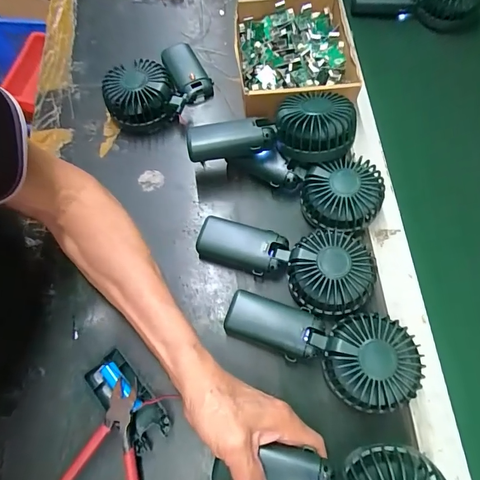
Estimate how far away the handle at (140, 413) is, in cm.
33.7
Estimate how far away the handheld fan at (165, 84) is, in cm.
46.5
